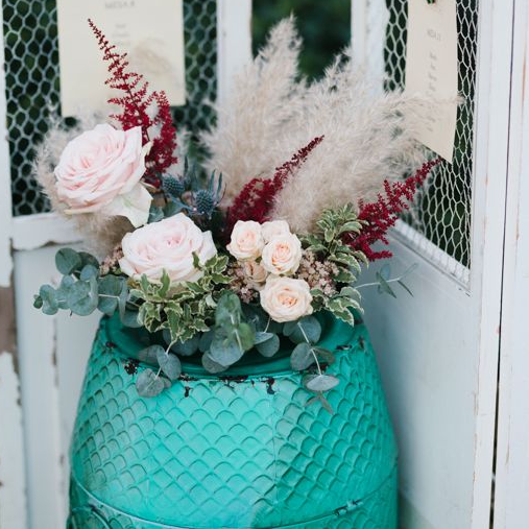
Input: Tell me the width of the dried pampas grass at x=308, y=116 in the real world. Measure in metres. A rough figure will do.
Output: approximately 0.21 m
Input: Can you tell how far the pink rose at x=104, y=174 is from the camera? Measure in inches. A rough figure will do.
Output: approximately 57 in
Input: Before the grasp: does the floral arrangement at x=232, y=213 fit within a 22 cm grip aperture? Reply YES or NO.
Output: NO
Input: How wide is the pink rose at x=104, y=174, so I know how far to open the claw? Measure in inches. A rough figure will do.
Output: approximately 4 in
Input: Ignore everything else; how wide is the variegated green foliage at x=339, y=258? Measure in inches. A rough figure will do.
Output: approximately 2 in
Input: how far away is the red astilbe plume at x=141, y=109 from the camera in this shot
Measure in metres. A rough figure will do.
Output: approximately 1.50 m
